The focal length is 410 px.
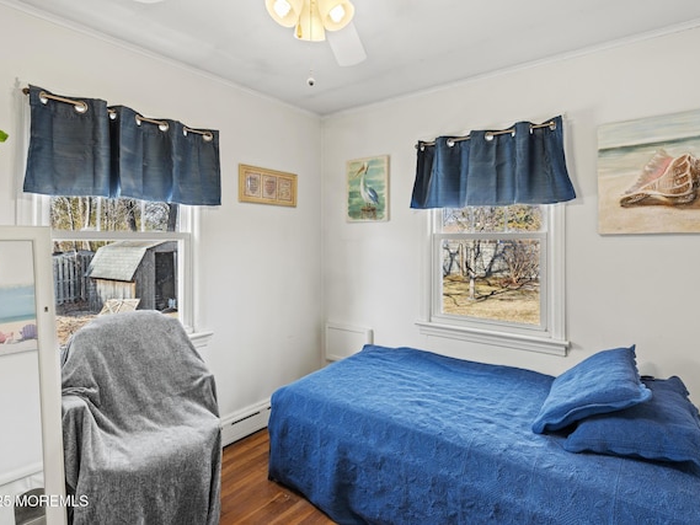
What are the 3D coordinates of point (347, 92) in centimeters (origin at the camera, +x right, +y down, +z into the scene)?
(-2, -128, 309)

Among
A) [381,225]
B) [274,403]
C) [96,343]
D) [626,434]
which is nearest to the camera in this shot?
[626,434]

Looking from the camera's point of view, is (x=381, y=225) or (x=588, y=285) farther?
(x=381, y=225)

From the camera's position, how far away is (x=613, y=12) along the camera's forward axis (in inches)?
79.3

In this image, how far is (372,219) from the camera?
10.9 ft

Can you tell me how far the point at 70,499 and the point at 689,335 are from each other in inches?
119

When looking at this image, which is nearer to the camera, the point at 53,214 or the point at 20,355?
the point at 20,355

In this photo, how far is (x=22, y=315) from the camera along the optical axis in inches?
63.7

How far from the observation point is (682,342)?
216 centimetres

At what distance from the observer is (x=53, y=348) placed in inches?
64.9

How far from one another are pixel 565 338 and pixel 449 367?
74cm

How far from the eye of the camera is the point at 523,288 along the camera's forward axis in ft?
8.95

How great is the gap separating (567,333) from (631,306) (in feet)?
1.26

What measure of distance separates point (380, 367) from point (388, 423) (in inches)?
29.0

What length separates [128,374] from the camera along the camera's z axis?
209cm

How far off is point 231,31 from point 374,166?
1.45 m

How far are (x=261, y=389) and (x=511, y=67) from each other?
2900 millimetres

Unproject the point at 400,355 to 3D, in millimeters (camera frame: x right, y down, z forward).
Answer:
(366, 674, 2930)

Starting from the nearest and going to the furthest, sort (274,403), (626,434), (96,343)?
(626,434) → (96,343) → (274,403)

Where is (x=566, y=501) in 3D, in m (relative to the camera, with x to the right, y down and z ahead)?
(0.80, 0.88, 1.48)

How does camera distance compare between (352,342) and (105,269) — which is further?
(352,342)

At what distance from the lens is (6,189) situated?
1976 millimetres

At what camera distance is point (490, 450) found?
1.72 m
